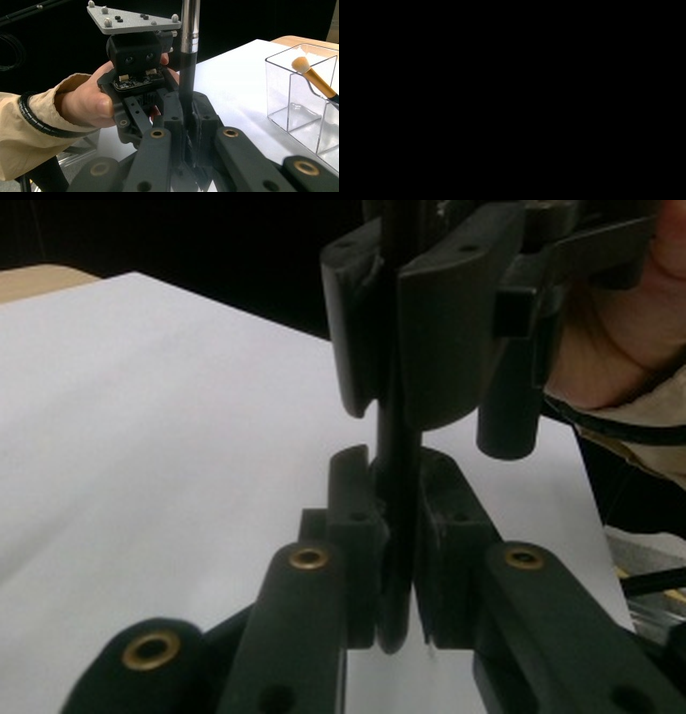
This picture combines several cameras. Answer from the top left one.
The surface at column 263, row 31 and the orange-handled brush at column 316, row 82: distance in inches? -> 35.9 in
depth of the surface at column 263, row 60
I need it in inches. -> 16.4 in
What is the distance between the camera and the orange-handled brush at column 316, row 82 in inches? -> 6.0 in
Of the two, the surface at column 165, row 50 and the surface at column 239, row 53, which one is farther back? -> The surface at column 239, row 53
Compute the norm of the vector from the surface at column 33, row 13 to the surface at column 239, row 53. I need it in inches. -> 34.0 in
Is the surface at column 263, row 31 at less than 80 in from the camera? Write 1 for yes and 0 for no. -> 1
